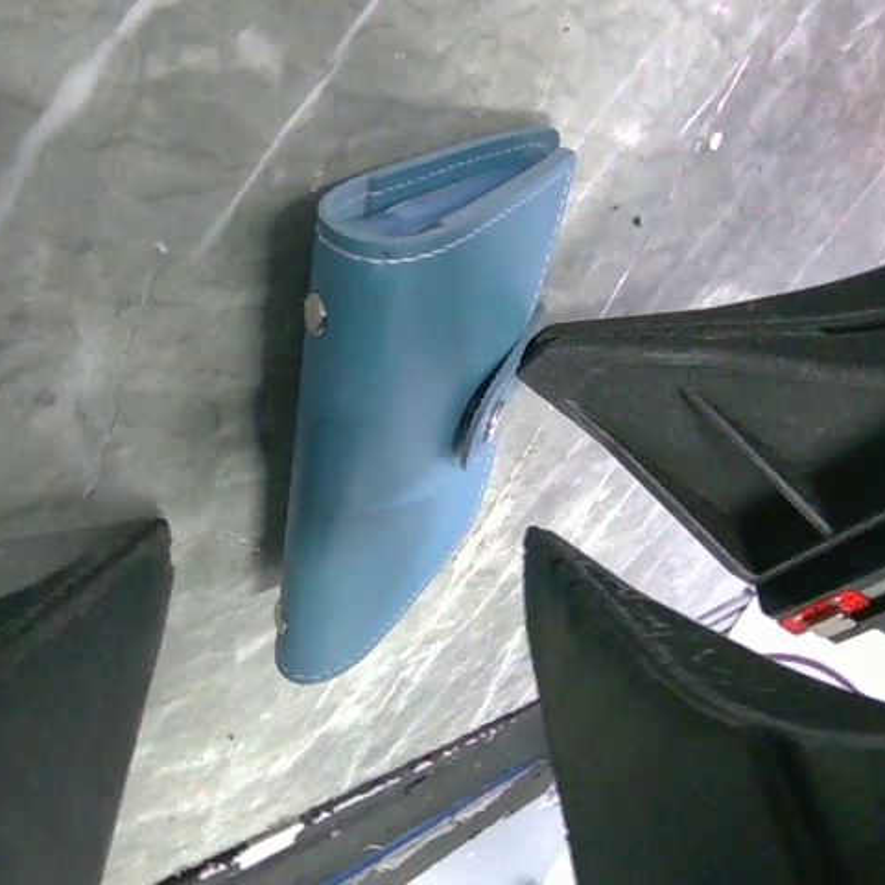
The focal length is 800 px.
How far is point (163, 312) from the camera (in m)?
0.125
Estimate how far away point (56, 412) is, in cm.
12.1
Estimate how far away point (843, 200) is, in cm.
32.2
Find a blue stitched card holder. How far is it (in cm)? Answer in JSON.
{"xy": [439, 225], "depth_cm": 13.4}
